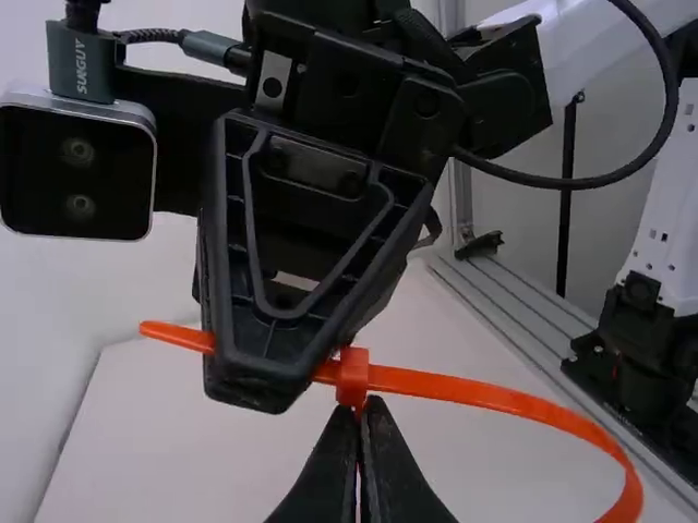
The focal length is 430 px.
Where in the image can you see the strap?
[513, 400]

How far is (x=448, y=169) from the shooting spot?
87.6cm

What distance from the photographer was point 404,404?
588 mm

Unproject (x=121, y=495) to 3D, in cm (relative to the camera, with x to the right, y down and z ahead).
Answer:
(-29.6, 28.7, 52.6)

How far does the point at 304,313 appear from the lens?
3.27 inches

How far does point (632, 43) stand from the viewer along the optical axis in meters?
0.249

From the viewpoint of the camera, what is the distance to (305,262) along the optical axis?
0.430 feet

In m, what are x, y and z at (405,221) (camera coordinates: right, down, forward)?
(0.012, -0.012, 0.113)

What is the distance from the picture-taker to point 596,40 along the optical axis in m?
0.236

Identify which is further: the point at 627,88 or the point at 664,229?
the point at 627,88

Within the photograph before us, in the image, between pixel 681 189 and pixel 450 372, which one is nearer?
pixel 681 189

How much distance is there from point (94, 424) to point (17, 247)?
1.034 ft

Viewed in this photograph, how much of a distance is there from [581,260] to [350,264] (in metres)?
0.966

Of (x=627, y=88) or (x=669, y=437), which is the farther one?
(x=627, y=88)

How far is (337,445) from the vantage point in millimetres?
70

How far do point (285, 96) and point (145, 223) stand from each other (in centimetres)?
6.5

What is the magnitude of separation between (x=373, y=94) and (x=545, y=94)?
0.453 ft

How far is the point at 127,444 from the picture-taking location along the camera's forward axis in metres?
0.601
